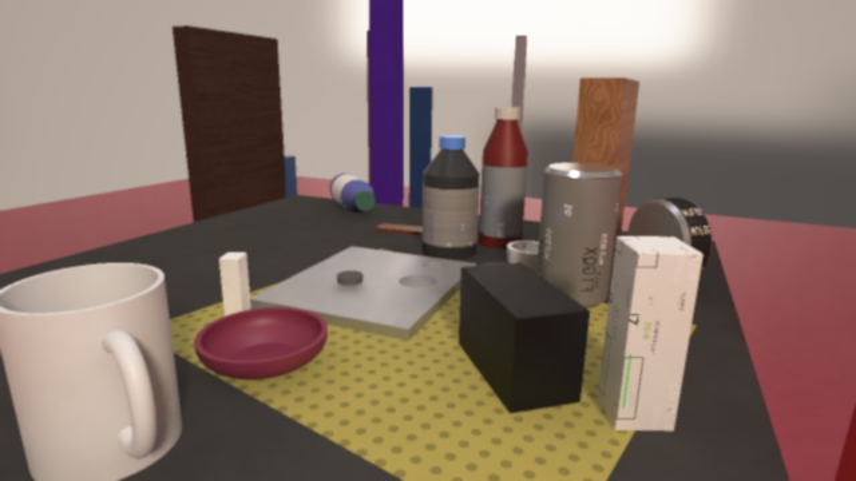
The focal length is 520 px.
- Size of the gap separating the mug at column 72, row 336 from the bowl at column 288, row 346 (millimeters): 25 mm
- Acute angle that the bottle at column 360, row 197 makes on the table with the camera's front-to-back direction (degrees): 25°
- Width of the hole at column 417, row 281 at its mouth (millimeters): 36 mm
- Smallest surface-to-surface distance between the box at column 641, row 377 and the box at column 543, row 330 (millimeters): 12 mm
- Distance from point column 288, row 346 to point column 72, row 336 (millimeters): 165 mm
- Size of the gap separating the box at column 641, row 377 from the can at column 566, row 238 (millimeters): 140 mm
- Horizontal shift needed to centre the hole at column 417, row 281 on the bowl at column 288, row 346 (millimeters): 176 mm
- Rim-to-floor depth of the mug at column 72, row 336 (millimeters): 85 mm
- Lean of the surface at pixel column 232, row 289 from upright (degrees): 0°
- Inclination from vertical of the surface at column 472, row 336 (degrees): 0°
